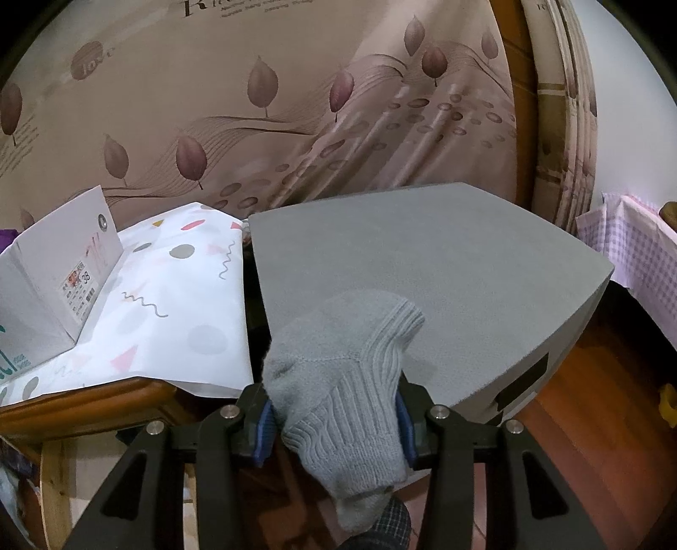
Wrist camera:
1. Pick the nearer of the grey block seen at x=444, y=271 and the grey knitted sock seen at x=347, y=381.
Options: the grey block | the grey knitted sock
the grey knitted sock
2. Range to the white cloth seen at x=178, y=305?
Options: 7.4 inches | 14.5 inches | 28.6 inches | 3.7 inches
7.4 inches
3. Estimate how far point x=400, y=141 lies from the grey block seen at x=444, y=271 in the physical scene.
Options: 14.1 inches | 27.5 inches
14.1 inches
